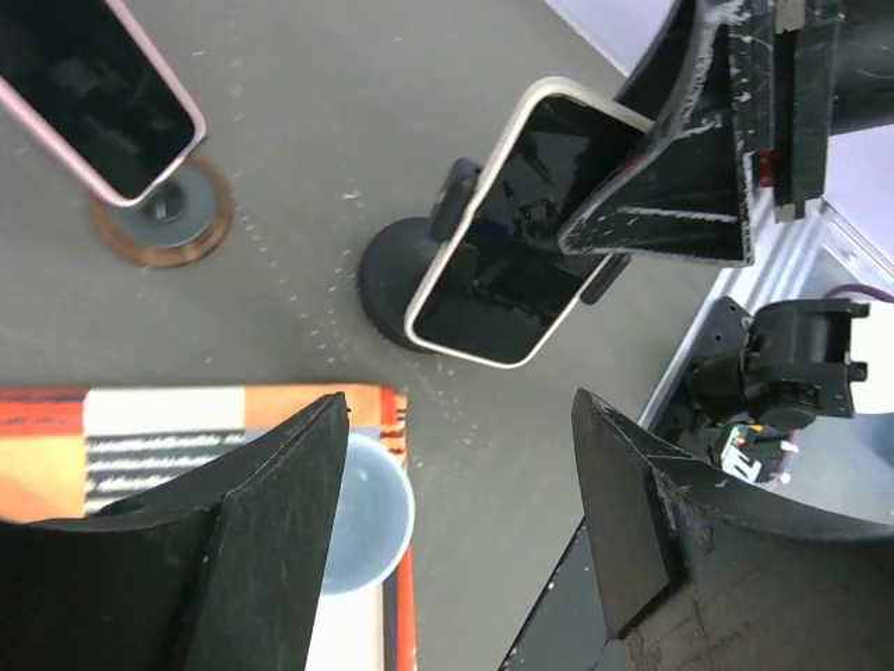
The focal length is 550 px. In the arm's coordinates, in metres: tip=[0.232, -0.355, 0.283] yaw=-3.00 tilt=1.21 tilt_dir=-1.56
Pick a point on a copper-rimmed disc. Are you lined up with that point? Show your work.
Copper-rimmed disc: at (185, 238)
Going straight down, the gripper lands at: (362, 463)
Offset right in the image ≈ -0.125 m
Offset up in the image ≈ 0.156 m
Image right, in the arm's axes = (cos(yaw), sin(yaw)) = (cos(-3.00), sin(-3.00)) = (-0.990, -0.141)
Image up, in the arm's axes = (-sin(yaw), cos(yaw)) = (0.141, -0.990)
Move = offset right × image right + offset up × image up = -0.125 × (-0.990, -0.141) + 0.156 × (0.141, -0.990) = (0.146, -0.137) m
New position = tip + move = (0.232, -0.355) + (0.146, -0.137) = (0.378, -0.492) m
Distance to move = √(0.146² + (-0.137)²) = 0.200 m
Lined up (within 0.02 m)? 0.200 ≥ 0.02, so no
